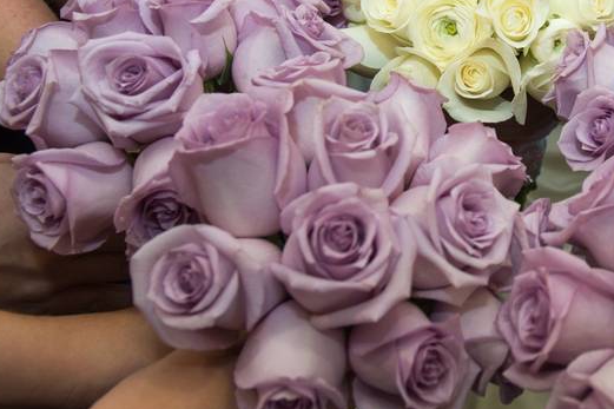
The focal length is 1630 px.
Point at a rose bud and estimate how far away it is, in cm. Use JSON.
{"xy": [204, 285], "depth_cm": 70.4}
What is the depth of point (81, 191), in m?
0.809
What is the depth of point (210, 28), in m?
0.813
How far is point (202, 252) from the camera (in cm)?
71.1
